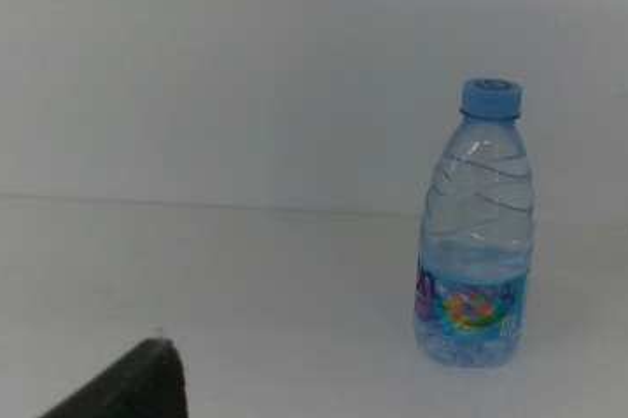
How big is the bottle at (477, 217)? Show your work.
Real span ≈ 16.6 cm
Endpoints: (465, 364), (490, 78)
Apparent span = √((490 - 465)² + (364 - 78)²) = 287 px
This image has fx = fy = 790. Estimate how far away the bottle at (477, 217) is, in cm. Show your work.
Distance from the camera = focal length × real span / apparent span = 790 × 16.6 / 287 = 45.7 cm
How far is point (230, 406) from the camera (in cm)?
43.5
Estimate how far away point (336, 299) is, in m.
0.545
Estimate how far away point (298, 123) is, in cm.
63.4
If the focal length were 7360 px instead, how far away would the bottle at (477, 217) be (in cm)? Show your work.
Distance from the camera = focal length × real span / apparent span = 7360 × 16.6 / 287 = 425.7 cm
